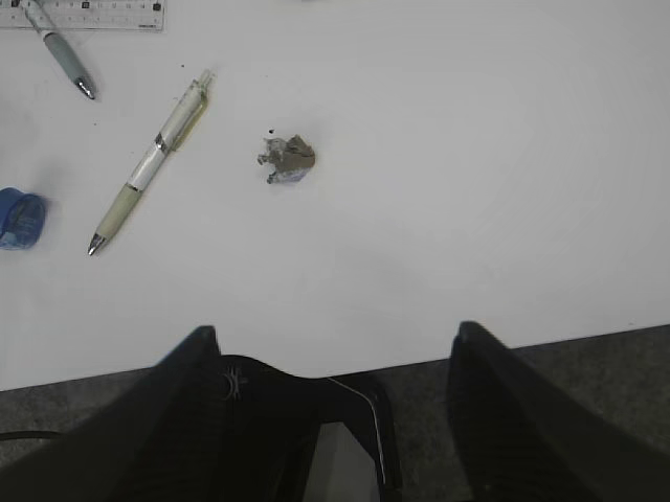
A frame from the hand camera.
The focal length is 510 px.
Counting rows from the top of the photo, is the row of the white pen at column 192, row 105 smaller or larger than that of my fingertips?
smaller
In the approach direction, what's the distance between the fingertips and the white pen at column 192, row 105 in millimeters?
264 millimetres
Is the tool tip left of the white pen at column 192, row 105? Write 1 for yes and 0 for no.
0
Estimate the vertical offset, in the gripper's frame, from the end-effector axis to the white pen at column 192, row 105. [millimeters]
up 5 millimetres
